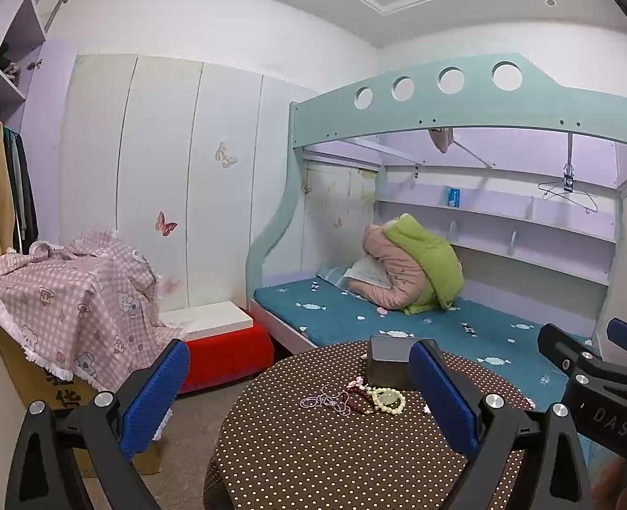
* **pixel (307, 203)/pixel (111, 182) closer to camera:** pixel (111, 182)
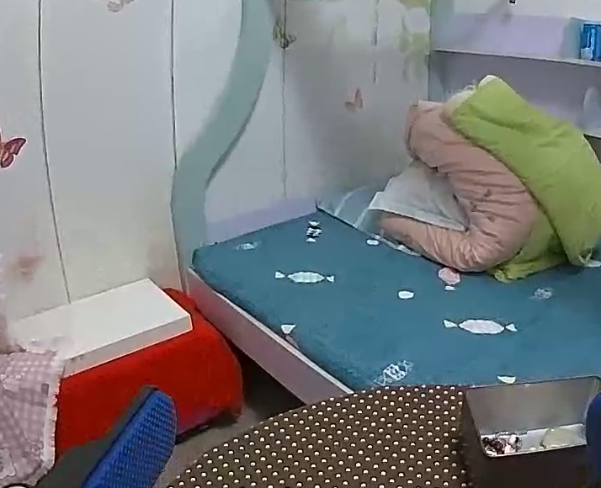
* **pixel (236, 467)/pixel (435, 241) closer to camera:** pixel (236, 467)
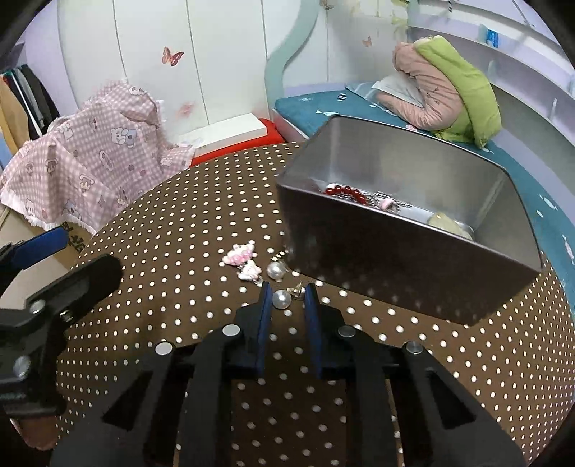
* **pixel (260, 135)/pixel (316, 198) closer to camera:** pixel (316, 198)
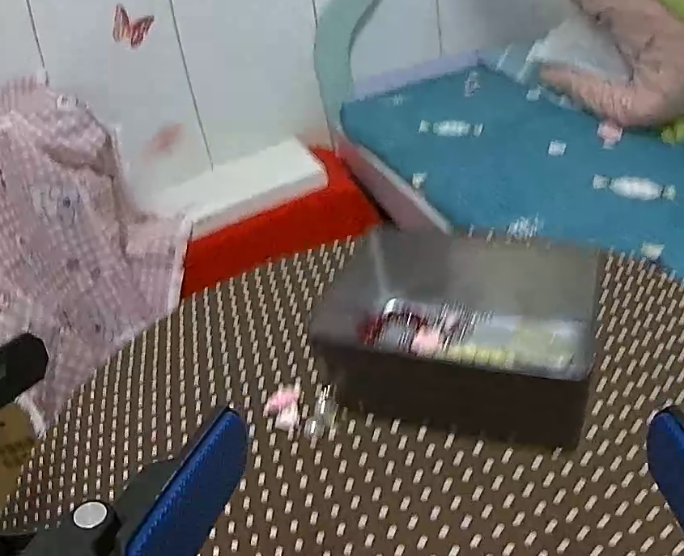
* **pixel (265, 243)/pixel (199, 375) closer to camera:** pixel (199, 375)
